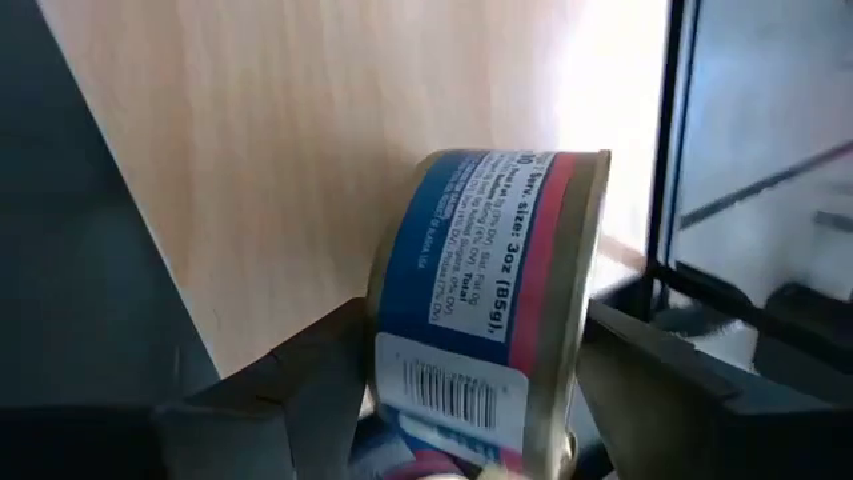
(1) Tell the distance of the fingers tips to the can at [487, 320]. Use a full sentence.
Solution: Right now, the can at [487, 320] is 2.8 cm from the gripper tips.
